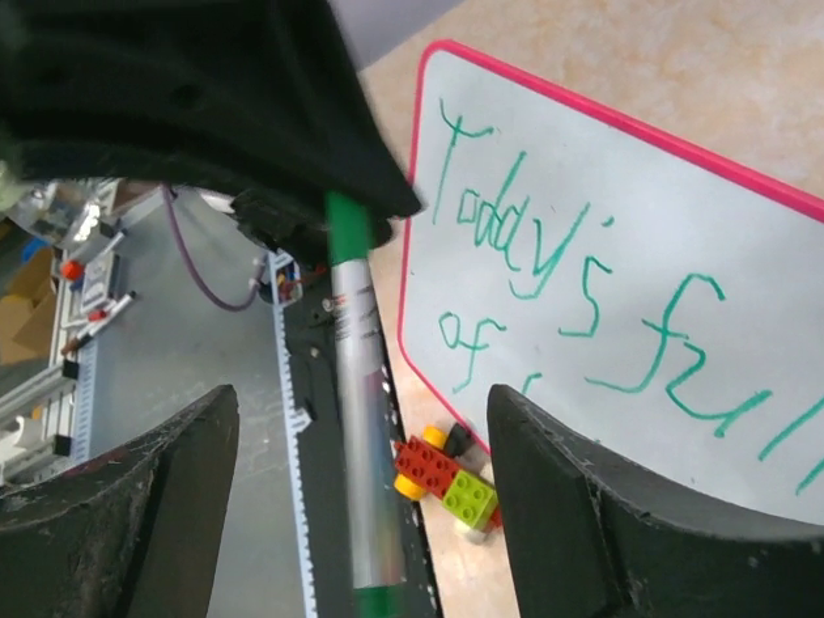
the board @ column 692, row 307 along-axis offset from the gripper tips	3.4 inches
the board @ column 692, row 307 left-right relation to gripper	right
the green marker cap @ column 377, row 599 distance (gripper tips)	2.0 inches
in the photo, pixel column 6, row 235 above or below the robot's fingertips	above
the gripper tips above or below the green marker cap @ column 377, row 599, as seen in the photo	above
